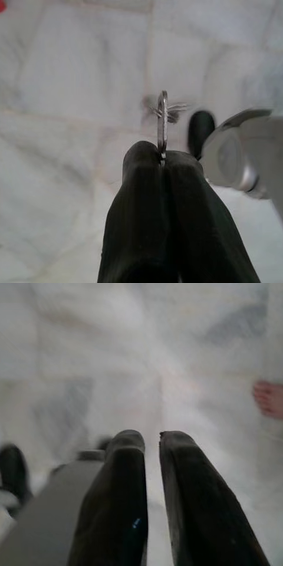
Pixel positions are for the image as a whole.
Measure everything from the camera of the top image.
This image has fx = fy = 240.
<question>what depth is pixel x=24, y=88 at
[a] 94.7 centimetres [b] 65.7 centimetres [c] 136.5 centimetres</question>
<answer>[b]</answer>
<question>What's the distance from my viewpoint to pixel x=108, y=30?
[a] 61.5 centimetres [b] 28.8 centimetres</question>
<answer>[a]</answer>
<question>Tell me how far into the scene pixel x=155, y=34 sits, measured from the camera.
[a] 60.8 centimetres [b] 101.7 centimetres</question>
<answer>[a]</answer>
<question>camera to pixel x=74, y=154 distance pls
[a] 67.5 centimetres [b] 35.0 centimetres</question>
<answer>[a]</answer>
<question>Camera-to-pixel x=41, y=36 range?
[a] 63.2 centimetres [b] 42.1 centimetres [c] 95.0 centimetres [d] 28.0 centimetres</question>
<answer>[a]</answer>
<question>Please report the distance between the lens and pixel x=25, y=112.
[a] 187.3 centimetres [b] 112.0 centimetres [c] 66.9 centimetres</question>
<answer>[c]</answer>
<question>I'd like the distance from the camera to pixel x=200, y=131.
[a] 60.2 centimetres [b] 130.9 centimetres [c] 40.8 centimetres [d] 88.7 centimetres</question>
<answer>[a]</answer>
